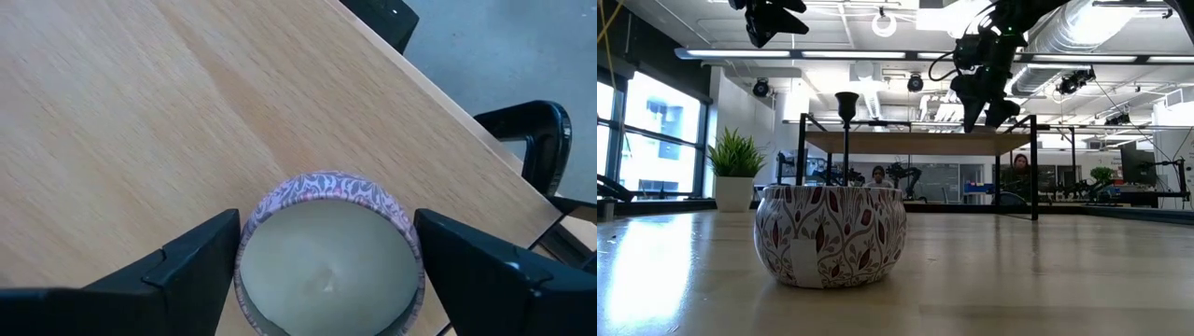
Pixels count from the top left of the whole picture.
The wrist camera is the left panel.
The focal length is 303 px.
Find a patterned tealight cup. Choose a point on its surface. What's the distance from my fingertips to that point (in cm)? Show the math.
Where the fingertips would meet: at (333, 219), depth ~ 10.9 cm
Patterned tealight cup: at (325, 252), depth ~ 9.5 cm
Ahead = object depth - fingertip depth = 9.5 - 10.9 = -1.4 cm
Right of the fingertips ~ -0.4 cm
Down from the fingertips ~ 0.8 cm
Distance = sqrt(ahead**2 + right**2 + down**2) = sqrt((-1.4)**2 + (-0.4)**2 + 0.8**2) = 1.7 cm
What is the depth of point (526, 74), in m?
1.066
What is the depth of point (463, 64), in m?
1.084
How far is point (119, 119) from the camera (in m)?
0.135
